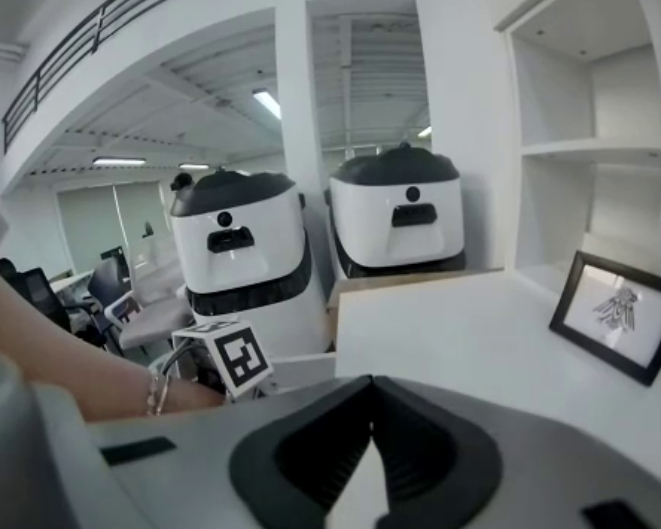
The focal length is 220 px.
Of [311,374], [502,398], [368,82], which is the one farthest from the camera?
[368,82]

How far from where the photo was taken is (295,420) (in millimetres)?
67

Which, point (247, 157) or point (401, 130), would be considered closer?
point (401, 130)

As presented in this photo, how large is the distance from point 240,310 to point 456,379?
83.6cm

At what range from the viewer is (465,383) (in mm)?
185

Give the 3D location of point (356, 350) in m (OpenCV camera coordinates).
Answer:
(0.031, 0.111, 0.275)

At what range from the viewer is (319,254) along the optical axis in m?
1.588

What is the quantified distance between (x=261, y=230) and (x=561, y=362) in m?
0.862

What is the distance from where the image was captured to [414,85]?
2820 millimetres

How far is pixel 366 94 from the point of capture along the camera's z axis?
321.9 centimetres

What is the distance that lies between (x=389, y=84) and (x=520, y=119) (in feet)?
11.988

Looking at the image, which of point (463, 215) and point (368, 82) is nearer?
point (463, 215)

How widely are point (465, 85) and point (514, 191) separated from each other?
0.863 meters

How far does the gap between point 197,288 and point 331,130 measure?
4199 mm

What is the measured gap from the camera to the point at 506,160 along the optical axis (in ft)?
1.957

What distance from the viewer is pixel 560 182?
28.4cm

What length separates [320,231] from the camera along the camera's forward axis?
154.5cm

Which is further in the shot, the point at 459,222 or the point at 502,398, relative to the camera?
the point at 459,222

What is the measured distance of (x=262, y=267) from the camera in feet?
2.762

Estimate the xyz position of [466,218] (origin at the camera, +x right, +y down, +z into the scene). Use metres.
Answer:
(0.682, -0.240, 0.978)

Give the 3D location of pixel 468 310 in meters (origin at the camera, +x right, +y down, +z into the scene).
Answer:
(0.208, 0.072, 0.295)

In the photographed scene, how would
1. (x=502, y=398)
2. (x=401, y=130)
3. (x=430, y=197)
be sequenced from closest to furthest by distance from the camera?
(x=502, y=398) < (x=430, y=197) < (x=401, y=130)

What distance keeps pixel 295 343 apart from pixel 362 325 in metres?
0.699
